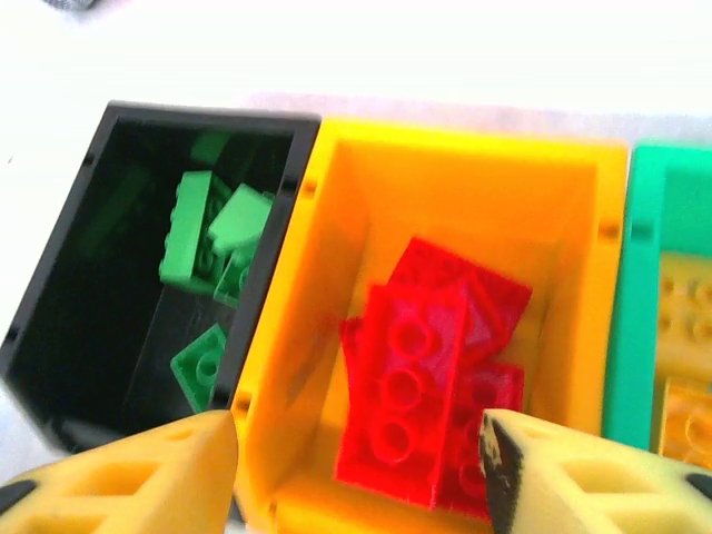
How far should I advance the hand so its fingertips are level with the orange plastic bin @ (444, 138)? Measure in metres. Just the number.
0.11
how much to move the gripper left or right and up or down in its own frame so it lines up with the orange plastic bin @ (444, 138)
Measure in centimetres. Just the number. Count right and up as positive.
4, 4
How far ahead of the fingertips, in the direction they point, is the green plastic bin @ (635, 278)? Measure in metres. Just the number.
0.06
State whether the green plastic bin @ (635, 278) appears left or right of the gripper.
right
